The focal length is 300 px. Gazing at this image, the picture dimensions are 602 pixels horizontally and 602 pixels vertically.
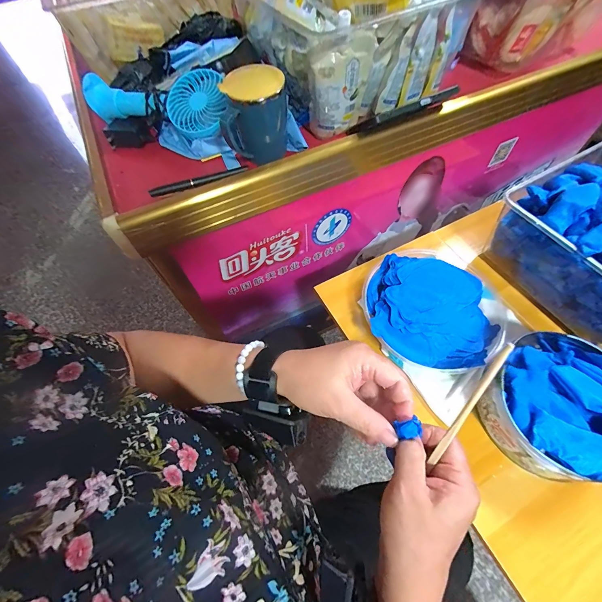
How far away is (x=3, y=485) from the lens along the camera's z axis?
0.504 ft

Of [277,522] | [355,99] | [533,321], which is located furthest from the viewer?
[533,321]

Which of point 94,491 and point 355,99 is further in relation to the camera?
point 355,99

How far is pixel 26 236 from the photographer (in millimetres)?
1280

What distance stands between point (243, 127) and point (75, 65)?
410 millimetres

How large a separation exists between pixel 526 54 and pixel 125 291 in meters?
1.276

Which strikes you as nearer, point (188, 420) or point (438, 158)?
point (188, 420)

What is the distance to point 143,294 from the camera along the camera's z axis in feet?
3.726

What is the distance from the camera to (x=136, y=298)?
1131 mm

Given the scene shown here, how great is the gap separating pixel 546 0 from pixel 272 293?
2.197ft

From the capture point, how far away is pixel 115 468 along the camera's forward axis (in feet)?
0.620

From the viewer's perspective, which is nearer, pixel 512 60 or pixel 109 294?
pixel 512 60

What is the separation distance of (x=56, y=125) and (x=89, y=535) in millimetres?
2161

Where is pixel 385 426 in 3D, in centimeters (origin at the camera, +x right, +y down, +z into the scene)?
(7.2, 10.7, 25.5)

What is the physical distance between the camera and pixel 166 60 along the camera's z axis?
0.480m

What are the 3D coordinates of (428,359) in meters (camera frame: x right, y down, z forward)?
(0.209, 0.096, 0.487)

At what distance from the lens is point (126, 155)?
0.483 meters

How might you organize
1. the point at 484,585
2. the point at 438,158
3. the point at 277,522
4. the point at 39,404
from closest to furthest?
the point at 39,404, the point at 277,522, the point at 438,158, the point at 484,585

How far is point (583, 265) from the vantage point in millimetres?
435

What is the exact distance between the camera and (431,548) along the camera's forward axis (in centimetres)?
21.0

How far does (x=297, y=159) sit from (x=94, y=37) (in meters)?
0.378

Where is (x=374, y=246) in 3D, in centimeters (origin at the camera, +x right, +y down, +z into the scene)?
(18.0, -13.4, 72.9)

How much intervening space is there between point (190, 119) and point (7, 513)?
0.488 m
